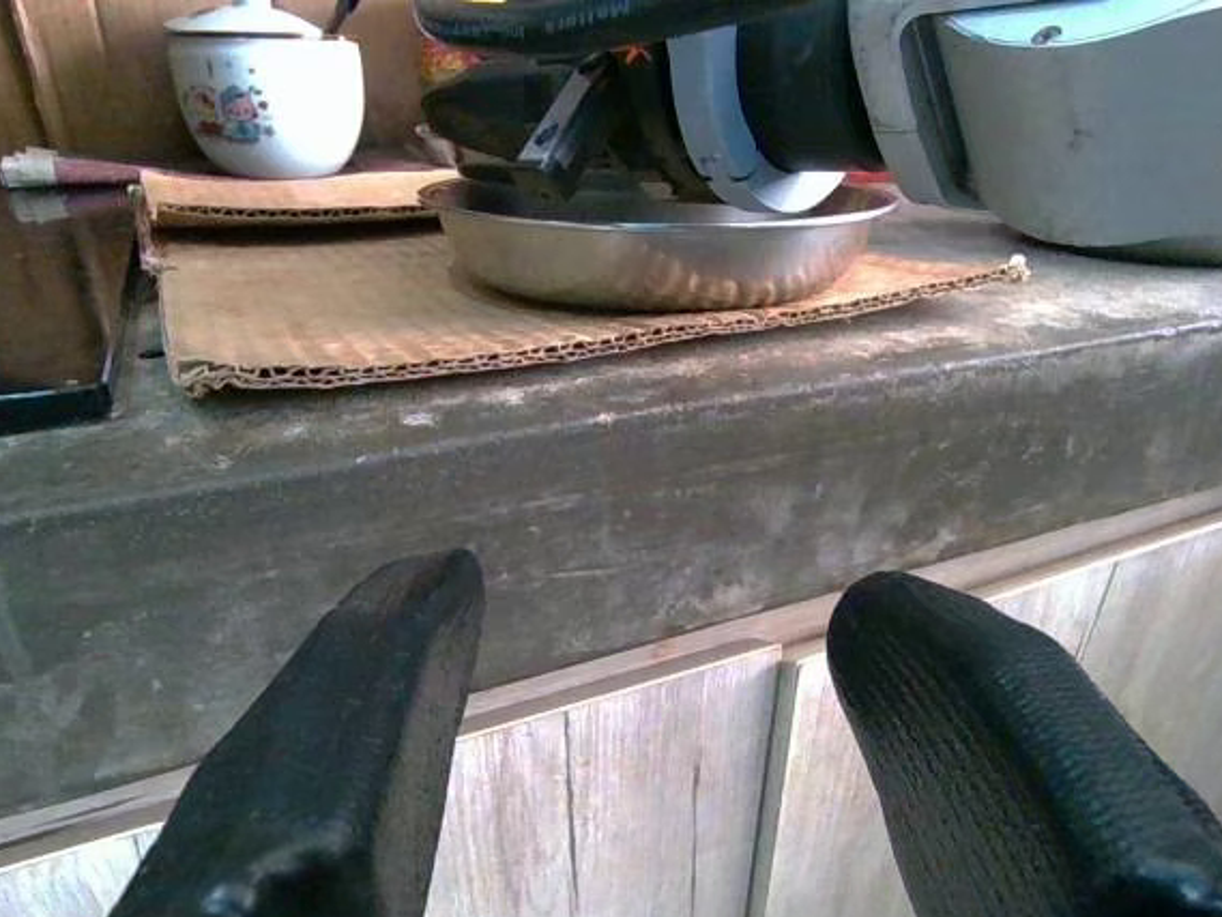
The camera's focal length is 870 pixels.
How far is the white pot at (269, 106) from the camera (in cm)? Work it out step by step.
Actual size: about 11.7 cm
Edges: (179, 104), (364, 109)
Apparent size = sqrt((364 - 179)^2 + (109 - 104)^2) = 185 px
Distance = focal length * actual size / apparent size = 870 * 11.7 / 185 = 55.0 cm
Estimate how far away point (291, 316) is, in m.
0.273
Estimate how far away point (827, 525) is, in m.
0.275
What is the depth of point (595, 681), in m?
0.268
